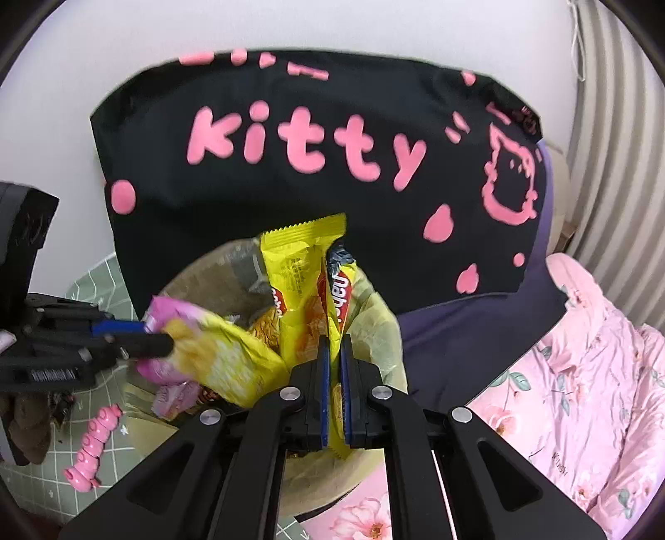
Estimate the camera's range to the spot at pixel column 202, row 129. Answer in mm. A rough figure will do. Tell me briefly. Somewhere near 202 millimeters.
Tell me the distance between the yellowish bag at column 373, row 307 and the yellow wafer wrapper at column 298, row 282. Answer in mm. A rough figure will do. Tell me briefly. Just about 58 millimeters.
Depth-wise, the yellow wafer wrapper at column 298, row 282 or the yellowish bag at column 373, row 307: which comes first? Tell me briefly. The yellow wafer wrapper is nearer the lens.
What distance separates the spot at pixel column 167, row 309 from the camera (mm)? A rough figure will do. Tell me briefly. I'd estimate 142 millimeters.
